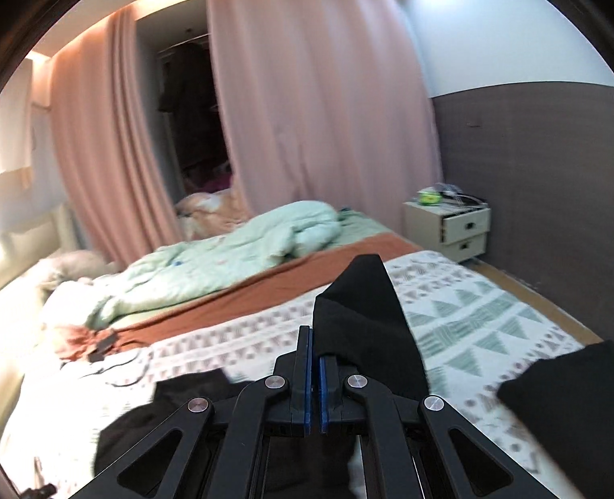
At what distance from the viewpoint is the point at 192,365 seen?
1.675 feet

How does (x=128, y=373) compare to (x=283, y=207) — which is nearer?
(x=128, y=373)

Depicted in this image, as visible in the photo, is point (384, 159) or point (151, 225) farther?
point (384, 159)

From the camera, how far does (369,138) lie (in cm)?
137.2

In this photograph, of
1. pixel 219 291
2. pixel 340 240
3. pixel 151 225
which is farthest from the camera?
pixel 151 225

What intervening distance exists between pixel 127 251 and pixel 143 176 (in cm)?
47.0

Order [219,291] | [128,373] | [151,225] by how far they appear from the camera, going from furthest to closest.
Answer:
[151,225] → [219,291] → [128,373]

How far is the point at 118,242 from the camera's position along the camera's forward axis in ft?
4.013

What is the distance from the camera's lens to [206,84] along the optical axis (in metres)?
1.386

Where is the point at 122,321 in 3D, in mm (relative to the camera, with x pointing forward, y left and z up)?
(786, 764, -274)

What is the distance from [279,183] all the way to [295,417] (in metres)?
1.281

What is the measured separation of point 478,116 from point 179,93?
1.951 m

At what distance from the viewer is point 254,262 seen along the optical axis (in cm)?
94.4

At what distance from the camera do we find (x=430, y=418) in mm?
53

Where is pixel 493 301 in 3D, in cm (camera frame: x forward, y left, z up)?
(47.9, -46.2, -11.7)

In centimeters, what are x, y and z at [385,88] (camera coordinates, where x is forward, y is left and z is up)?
(127.8, -48.2, 103.2)

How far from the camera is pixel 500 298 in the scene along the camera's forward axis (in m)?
0.480

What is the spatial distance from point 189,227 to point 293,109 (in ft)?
2.934

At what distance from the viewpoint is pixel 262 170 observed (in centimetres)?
122.8

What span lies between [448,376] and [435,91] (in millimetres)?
1840

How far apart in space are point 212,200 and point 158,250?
41.3 centimetres

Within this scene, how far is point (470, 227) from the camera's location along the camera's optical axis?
121.7cm

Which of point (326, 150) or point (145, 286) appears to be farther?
point (326, 150)
